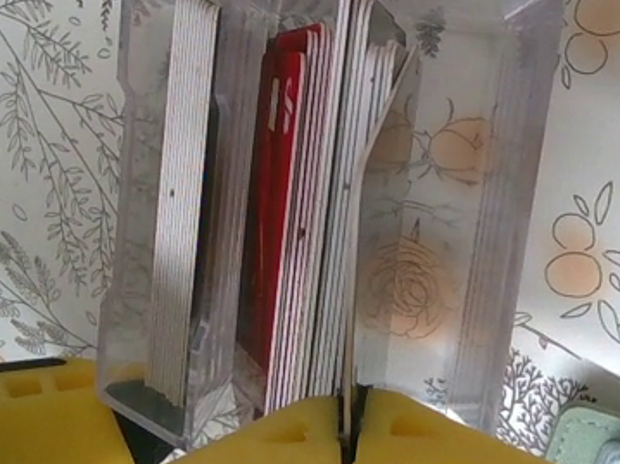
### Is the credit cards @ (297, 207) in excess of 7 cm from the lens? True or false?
True

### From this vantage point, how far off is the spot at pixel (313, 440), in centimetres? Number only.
7.9

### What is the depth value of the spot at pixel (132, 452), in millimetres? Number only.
185

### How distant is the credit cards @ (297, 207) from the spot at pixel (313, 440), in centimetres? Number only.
4.4

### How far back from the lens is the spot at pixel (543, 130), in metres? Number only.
0.156

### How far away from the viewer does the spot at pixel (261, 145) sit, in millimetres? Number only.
124

